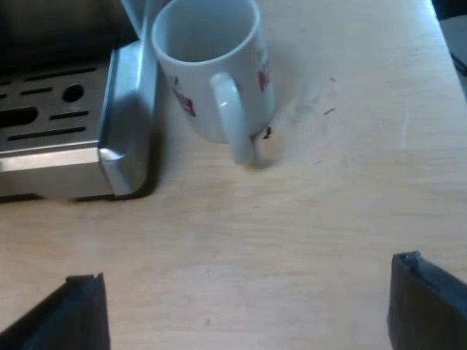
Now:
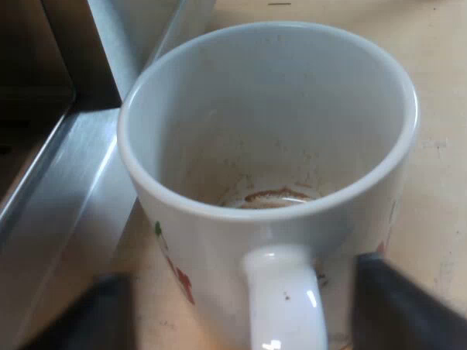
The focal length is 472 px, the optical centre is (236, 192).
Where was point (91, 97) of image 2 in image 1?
[123, 38]
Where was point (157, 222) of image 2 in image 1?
[175, 76]
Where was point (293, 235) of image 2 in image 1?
[224, 68]
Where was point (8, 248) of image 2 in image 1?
[113, 106]
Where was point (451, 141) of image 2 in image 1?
[308, 28]
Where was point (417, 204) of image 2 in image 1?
[292, 63]
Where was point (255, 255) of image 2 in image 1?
[213, 78]
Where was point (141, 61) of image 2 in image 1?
[141, 15]
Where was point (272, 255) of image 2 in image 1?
[218, 76]
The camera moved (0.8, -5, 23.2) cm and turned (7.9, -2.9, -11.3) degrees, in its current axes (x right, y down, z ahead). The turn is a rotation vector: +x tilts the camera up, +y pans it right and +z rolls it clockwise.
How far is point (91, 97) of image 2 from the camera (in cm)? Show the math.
Match in image 1: (123, 38)
Lens distortion: small
Without the rotation = (123, 38) rotated by (-7.9, 2.9, 11.3) degrees = (176, 92)
Disparity in x = 176 - 91 = 85 px
Pixels from centre = 176 - 236 = -60 px
Depth = (focal length * move right - pixels from centre * move ahead) / disparity = (472 * 0.8 - (-60) * 23.2) / 85 = (377.6 - (-1392)) / 85 = 1769.6 / 85 = 20.8 cm
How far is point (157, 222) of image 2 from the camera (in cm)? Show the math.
Match in image 1: (175, 76)
Lens distortion: small
Without the rotation = (175, 76) rotated by (-7.9, 2.9, 11.3) degrees = (217, 136)
Disparity in y = 136 - 222 = -86 px
Pixels from centre = 136 - 192 = -56 px
Depth = (focal length * move down - pixels from centre * move ahead) / disparity = (472 * (-5) - (-56) * 23.2) / (-86) = (-2360 - (-1299.2)) / (-86) = -1060.8 / (-86) = 12.3 cm
